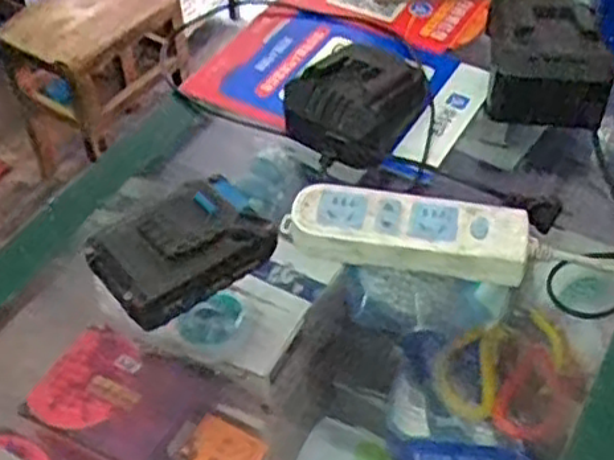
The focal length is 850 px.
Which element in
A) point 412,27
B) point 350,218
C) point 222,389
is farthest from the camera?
point 412,27

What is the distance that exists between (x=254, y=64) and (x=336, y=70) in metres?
0.125

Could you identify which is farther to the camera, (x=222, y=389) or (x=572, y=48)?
(x=222, y=389)

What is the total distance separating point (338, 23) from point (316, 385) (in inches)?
13.67

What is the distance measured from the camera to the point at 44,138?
205.2 cm

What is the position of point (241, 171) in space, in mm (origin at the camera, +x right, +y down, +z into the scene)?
(-67, -60, 871)

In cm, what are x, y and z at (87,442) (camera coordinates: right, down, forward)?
(-17.2, 16.7, 67.8)

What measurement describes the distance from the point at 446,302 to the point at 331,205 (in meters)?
0.209

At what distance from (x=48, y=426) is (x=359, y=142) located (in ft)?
1.089

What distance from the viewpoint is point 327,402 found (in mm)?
732

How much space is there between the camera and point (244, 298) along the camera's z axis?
73.7cm

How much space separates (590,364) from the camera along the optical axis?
0.773 meters

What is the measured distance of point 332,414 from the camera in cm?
73.3

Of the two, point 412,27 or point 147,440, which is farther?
point 412,27

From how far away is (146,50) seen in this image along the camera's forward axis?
7.002ft

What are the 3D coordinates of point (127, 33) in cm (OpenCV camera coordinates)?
(-40.8, -44.8, 195.8)

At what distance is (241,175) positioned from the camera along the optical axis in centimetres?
87.2

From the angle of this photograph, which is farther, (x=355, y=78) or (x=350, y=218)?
(x=355, y=78)

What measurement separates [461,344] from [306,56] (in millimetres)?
297

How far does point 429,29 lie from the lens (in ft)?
2.643

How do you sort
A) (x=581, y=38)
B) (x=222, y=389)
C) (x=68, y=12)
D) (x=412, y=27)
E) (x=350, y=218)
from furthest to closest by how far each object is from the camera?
(x=68, y=12)
(x=412, y=27)
(x=222, y=389)
(x=581, y=38)
(x=350, y=218)

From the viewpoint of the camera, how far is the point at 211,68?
0.803m

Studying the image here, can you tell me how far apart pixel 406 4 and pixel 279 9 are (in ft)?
0.422
